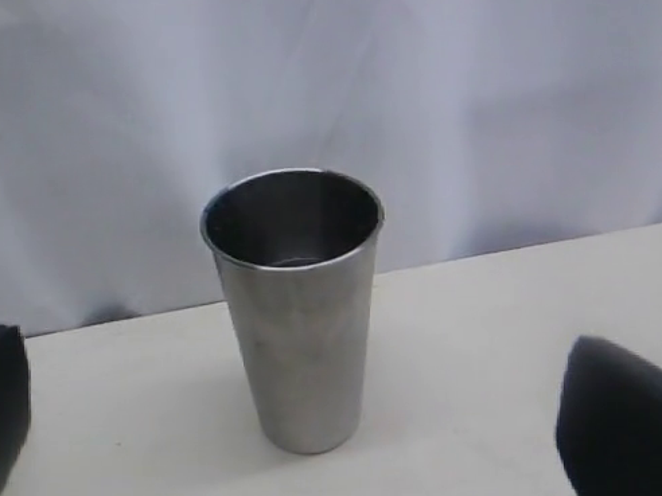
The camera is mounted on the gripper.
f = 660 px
(1) What's the length of the vector from the surface at (550, 327) to the surface at (4, 98)?
A: 38 cm
B: 75 cm
C: 19 cm
Solution: A: 38 cm
(2) What depth does the camera see the surface at (464, 409) at?
A: 41 cm
B: 22 cm
Solution: A: 41 cm
(3) Say which is more distant from the camera: the surface at (4, 98) or the surface at (516, 319).
A: the surface at (516, 319)
B: the surface at (4, 98)
Solution: A: the surface at (516, 319)
(4) Farther one, the surface at (37, 42) or the surface at (550, 327)?
A: the surface at (37, 42)
B: the surface at (550, 327)
Solution: B: the surface at (550, 327)
(5) Work out how far the surface at (397, 332) is from the camera's viewpoint.
A: 23 cm
B: 47 cm
Solution: B: 47 cm
(6) Tell me the distance between the camera and the surface at (46, 237).
A: 30 cm
B: 20 cm
C: 44 cm
Solution: C: 44 cm
(7) I'm wondering how far the surface at (46, 237) is from the surface at (516, 319).
A: 33 cm
B: 46 cm
Solution: A: 33 cm
